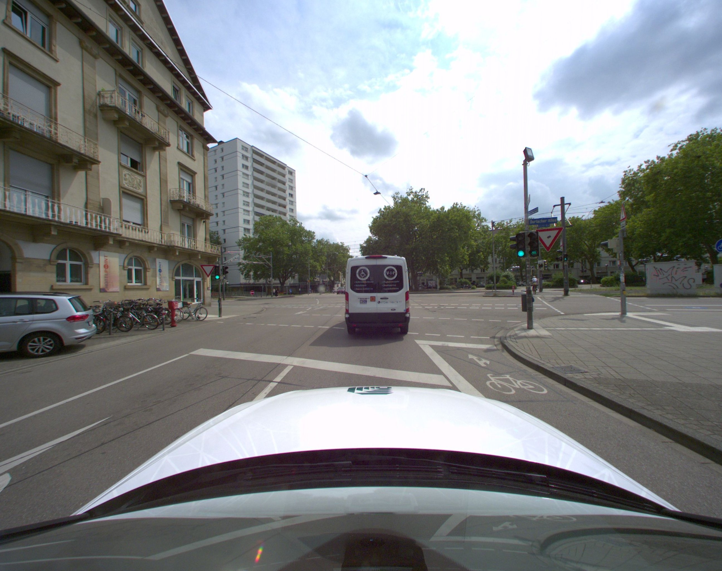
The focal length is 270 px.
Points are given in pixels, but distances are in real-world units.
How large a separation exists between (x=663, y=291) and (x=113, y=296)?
110ft

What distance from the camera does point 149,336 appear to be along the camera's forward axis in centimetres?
986

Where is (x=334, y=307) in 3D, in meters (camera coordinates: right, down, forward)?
(-2.23, 1.68, 19.17)

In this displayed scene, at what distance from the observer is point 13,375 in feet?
18.7

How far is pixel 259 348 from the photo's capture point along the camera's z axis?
7.07 m

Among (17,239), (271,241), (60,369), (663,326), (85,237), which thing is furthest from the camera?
(271,241)

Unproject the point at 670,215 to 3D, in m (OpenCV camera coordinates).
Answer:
(40.93, -9.08, 36.32)

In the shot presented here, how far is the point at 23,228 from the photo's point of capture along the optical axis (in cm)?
1149

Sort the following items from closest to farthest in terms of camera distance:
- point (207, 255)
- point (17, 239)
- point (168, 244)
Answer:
point (17, 239), point (168, 244), point (207, 255)

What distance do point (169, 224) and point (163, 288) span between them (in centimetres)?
473

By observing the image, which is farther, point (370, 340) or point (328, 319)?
point (328, 319)

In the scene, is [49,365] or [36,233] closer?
[49,365]

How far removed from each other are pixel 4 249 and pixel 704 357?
21.8 meters

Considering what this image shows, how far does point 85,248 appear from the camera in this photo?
45.9ft

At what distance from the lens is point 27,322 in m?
6.88

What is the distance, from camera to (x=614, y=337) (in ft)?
22.1

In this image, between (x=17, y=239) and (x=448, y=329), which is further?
(x=17, y=239)

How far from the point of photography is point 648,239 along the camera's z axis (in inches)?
1579

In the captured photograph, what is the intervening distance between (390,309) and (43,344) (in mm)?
9082

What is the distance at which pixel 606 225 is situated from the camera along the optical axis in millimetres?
58224

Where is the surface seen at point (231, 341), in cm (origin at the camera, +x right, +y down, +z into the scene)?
(-411, 173, 824)

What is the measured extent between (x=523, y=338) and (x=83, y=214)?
19.3 m

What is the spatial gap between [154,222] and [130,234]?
2367 mm
